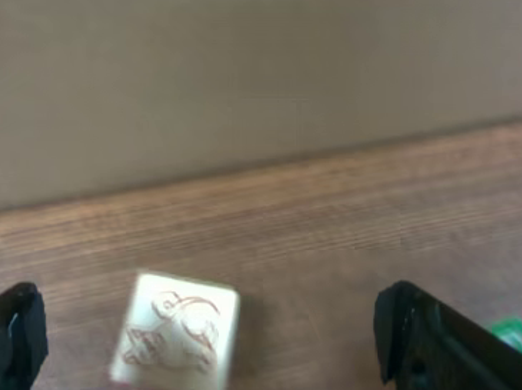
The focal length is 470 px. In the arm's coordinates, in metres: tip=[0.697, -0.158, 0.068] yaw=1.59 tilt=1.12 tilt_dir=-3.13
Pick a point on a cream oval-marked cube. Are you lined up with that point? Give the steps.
Cream oval-marked cube: pixel (175, 349)
Spot straight below the gripper: (212, 362)
Error right in the image ≈ -0.011 m
Error up in the image ≈ 0.003 m
Image right, in the arm's axes = (cos(yaw), sin(yaw)) = (cos(1.59), sin(1.59)) = (-0.019, 1.000)
Image up, in the arm's axes = (-sin(yaw), cos(yaw)) = (-1.000, -0.019)
Move = error right × image right + error up × image up = -0.011 × (-0.019, 1.000) + 0.003 × (-1.000, -0.019) = (-0.003, -0.011) m
Goal = tip + move = (0.697, -0.158) + (-0.003, -0.011) = (0.694, -0.169) m
Length of the move = √((-0.003)² + (-0.011)²) = 0.011 m
Lined up (within 0.02 m)? 0.011 < 0.02, so yes
